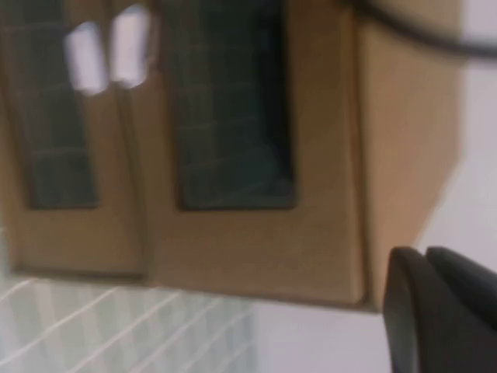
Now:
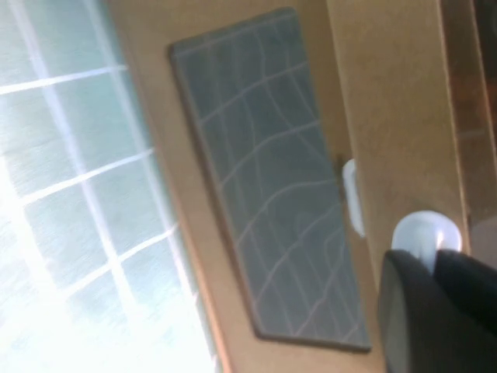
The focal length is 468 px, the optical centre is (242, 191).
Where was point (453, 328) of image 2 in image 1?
on the gripper
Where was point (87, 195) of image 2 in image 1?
out of view
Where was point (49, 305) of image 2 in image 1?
out of view
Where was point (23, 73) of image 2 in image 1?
out of view
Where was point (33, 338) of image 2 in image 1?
out of view
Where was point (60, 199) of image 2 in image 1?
out of view
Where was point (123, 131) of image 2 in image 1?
out of view
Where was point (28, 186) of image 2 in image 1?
out of view
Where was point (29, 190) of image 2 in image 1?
out of view
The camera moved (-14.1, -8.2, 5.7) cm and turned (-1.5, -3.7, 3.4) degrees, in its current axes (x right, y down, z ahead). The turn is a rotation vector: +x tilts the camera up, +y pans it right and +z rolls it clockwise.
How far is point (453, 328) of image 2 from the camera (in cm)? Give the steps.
In image 1: it moves with the camera, so can't triangulate
Estimated depth: about 7.8 cm
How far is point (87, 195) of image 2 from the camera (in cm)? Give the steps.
In image 1: out of view, so can't triangulate
Estimated depth: about 24.4 cm
